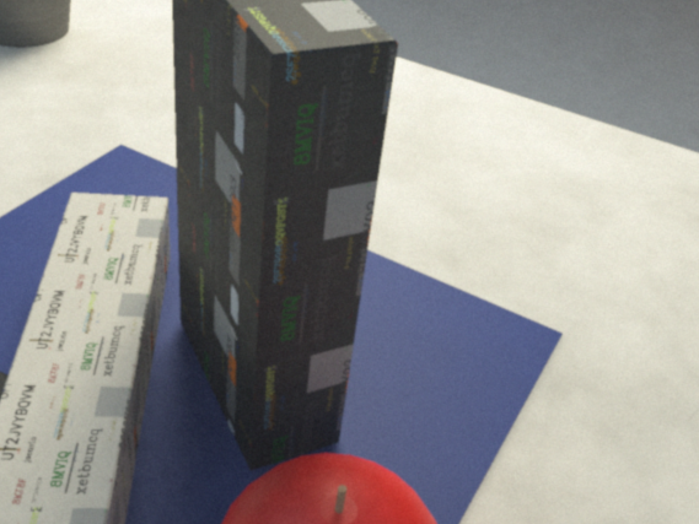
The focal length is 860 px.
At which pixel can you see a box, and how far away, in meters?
(275, 190), 0.258 meters

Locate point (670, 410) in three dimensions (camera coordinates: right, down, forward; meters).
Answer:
(0.147, 0.068, 0.393)

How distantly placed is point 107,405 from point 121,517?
40 mm

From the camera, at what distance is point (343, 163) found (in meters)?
0.263

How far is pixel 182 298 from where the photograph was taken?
387mm

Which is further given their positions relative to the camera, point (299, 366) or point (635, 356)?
point (635, 356)

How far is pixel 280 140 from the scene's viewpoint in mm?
247

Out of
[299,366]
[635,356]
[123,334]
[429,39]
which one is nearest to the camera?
[299,366]

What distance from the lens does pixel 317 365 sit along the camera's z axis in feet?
1.044

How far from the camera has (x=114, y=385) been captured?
12.52 inches

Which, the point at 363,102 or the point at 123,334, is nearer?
the point at 363,102

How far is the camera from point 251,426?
32.5cm

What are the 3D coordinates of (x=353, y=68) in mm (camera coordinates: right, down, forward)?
(1, -55, 243)

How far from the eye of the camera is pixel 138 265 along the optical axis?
1.220ft

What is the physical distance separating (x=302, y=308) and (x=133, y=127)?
28.5 cm

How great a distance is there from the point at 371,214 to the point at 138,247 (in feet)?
0.466

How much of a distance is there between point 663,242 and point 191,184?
0.295 m

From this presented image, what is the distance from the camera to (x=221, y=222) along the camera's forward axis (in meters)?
0.304
